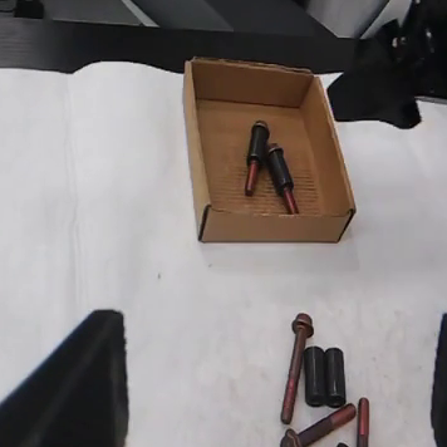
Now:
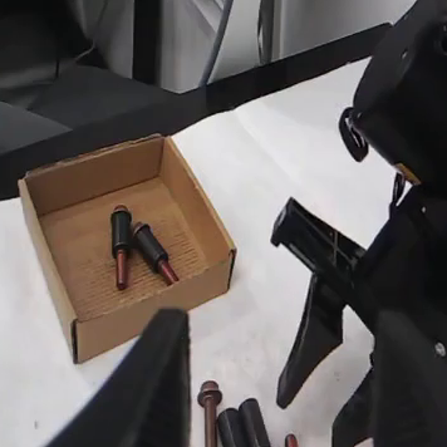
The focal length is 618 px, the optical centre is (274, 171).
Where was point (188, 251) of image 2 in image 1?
[310, 189]
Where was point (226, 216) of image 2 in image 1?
[354, 175]
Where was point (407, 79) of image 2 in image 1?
moved
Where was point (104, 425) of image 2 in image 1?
on the gripper
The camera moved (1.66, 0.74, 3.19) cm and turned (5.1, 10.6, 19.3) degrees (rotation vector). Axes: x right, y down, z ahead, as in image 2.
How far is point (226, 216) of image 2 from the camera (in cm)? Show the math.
In image 1: (354, 175)
Lens distortion: small
With the camera's turn undone = (354, 175) rotated by (-5.1, -10.6, -19.3) degrees = (247, 222)
Shift in x = 247 − 226 = 21 px
Pixels from centre = 247 − 274 = -27 px
Depth = (focal length × move right − pixels from centre × move ahead) ÷ shift = (618 × 1.66 − (-27) × 3.19) ÷ 21 = (1025.88 − (-86.13)) ÷ 21 = 1112.01 ÷ 21 = 53.0 cm
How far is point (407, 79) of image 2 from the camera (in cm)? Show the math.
In image 1: it moved, so can't triangulate
Depth ≈ 25.1 cm
